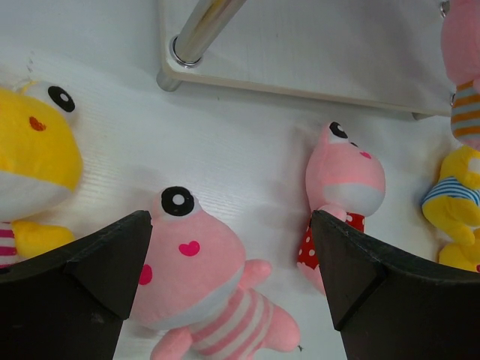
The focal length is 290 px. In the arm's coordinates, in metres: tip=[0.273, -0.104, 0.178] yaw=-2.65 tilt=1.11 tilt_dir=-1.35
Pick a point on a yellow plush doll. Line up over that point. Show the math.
Yellow plush doll: pixel (30, 165)
Spot straight below the gripper: (172, 221)
Gap right in the picture: about -0.099 m
Gap up in the picture: about 0.035 m
Picture right, in the arm's axes = (cos(yaw), sin(yaw)) = (cos(-2.65), sin(-2.65)) = (-0.882, -0.472)
Picture up, in the arm's axes = (-sin(yaw), cos(yaw)) = (0.472, -0.882)
Move = gap right * picture right + gap up * picture up = -0.099 * (-0.882, -0.472) + 0.035 * (0.472, -0.882) = (0.104, 0.016) m
New position = tip + move = (0.273, -0.104) + (0.104, 0.016) = (0.377, -0.088) m
Distance to move = sqrt(0.104^2 + 0.016^2) = 0.105 m
Already lined up (within 0.02 m)? 0.105 >= 0.02, so no
